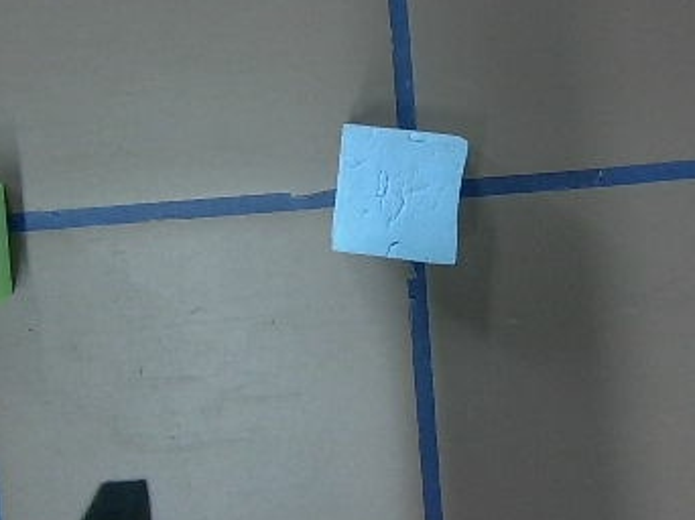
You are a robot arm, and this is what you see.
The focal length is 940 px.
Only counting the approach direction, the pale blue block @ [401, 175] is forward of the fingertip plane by 30.0 cm.
